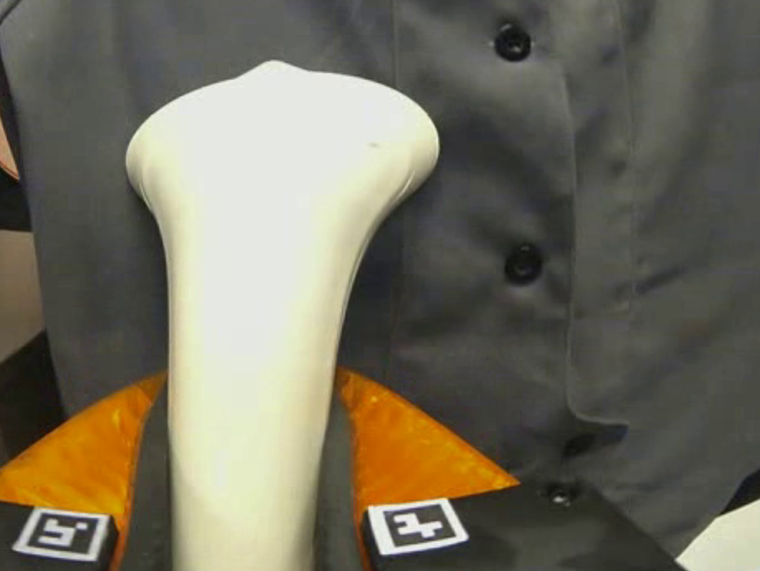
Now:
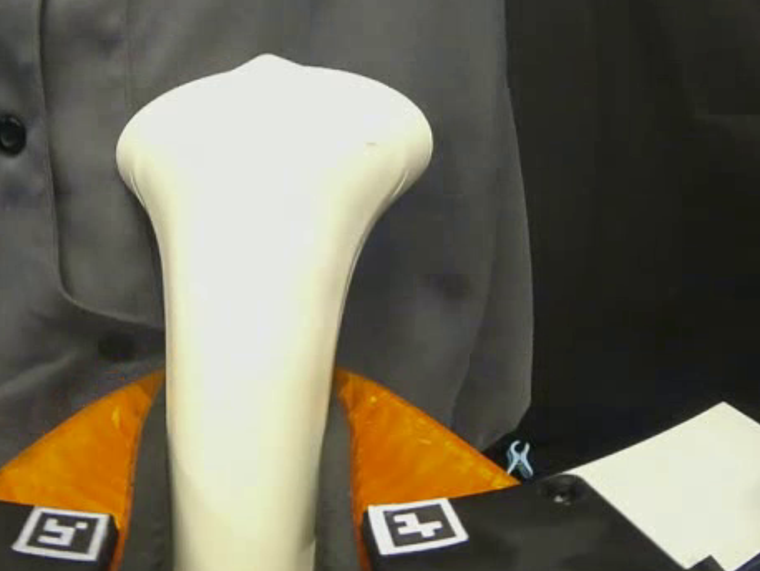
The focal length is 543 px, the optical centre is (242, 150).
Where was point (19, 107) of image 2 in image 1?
[541, 235]
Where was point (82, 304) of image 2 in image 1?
[569, 427]
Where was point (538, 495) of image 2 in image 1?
on the gripper
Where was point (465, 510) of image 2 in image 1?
on the gripper
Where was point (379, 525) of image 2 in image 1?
on the gripper
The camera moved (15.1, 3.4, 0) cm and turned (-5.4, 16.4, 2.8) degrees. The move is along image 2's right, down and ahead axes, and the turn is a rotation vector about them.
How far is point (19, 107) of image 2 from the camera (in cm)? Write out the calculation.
Same point in image 1: (541, 235)
Lens distortion: too large to triangulate
Estimated depth ≈ 21.0 cm
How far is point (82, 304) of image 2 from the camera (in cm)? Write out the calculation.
Same point in image 1: (569, 427)
Lens distortion: too large to triangulate
Estimated depth ≈ 20.6 cm
